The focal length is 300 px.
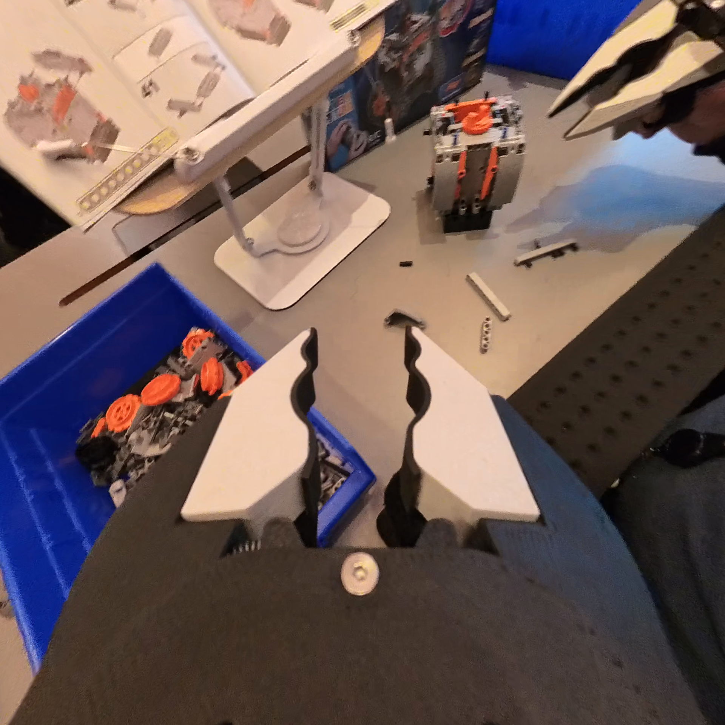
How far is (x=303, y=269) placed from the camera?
403mm

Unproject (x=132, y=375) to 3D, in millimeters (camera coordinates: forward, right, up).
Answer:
(347, -263, -15)

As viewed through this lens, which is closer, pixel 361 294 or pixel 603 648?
pixel 603 648

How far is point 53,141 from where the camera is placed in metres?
0.214

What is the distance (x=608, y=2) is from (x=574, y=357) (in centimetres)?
49.4

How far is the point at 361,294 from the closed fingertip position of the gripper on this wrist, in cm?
23.6

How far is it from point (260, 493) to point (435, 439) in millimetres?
43

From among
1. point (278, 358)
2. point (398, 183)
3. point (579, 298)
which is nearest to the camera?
point (278, 358)

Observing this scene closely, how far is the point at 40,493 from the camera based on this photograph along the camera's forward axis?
25.5 centimetres

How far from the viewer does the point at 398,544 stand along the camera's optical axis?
245 millimetres

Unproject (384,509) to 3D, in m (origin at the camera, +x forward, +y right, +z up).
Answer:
(0.264, 0.020, -0.128)

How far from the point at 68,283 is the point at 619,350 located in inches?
28.42

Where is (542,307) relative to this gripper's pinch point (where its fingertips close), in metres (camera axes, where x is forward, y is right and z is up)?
(0.181, 0.197, 0.044)

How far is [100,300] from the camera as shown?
1.451 feet

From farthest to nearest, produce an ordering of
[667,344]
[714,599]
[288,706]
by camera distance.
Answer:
[667,344], [714,599], [288,706]

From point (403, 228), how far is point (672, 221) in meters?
0.310

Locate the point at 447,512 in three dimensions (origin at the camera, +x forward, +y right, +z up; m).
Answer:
(0.065, 0.018, -0.032)

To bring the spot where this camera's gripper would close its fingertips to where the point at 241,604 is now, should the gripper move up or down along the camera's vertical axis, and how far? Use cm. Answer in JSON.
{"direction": "down", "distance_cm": 5.2}

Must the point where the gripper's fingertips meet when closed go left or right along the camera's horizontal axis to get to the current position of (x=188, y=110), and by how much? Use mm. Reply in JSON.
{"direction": "left", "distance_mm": 133}

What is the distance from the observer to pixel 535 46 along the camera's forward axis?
1.587 ft

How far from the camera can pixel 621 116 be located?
25.9 cm

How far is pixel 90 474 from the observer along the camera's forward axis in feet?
1.008

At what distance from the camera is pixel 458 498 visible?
0.210 ft

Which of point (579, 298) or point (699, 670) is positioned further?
point (579, 298)

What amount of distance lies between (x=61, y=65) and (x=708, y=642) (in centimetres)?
54.6

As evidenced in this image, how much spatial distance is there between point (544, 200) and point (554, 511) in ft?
1.495

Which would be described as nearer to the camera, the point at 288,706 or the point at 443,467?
the point at 288,706
